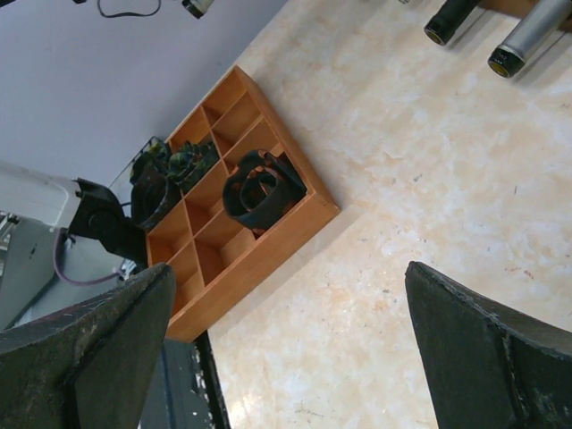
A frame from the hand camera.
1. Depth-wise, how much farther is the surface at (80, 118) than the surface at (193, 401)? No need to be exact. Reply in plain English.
Roughly 330 mm.
